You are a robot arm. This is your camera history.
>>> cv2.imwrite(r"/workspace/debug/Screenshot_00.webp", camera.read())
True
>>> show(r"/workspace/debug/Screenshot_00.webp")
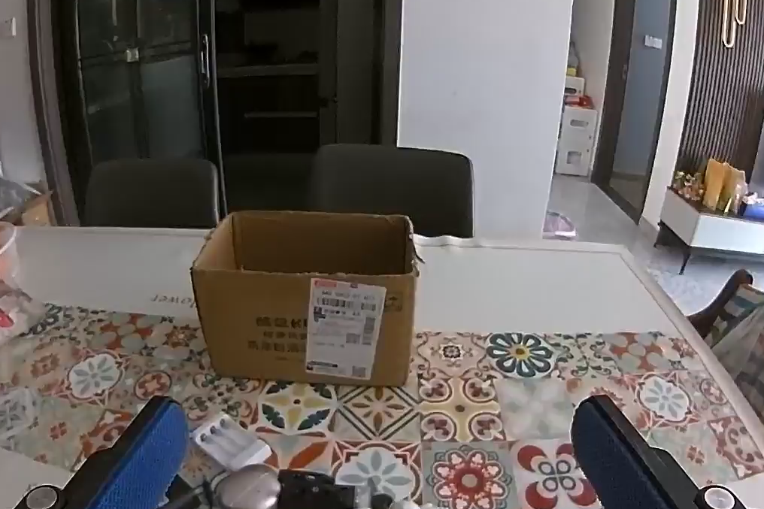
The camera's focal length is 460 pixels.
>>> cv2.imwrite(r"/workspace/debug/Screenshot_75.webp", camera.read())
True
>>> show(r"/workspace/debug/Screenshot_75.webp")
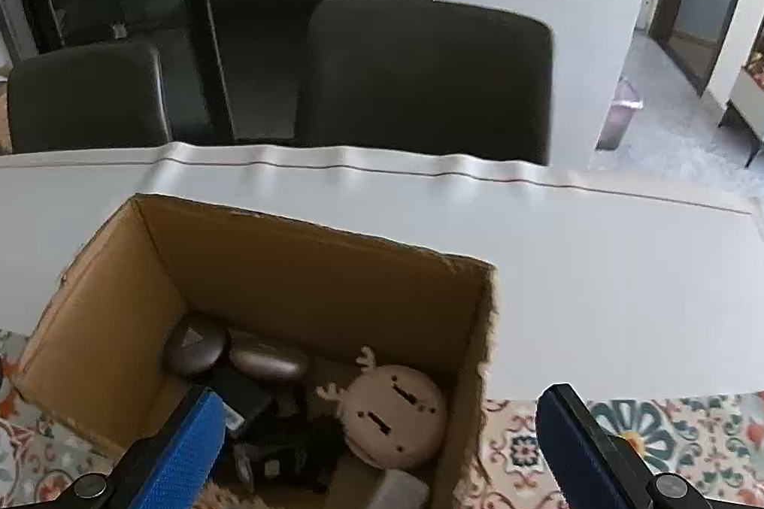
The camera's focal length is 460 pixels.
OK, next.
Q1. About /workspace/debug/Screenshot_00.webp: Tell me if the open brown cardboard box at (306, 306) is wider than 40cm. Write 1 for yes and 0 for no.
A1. 0

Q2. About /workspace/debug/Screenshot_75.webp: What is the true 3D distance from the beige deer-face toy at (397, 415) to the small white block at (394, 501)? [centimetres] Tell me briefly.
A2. Roughly 6.0cm in a straight line.

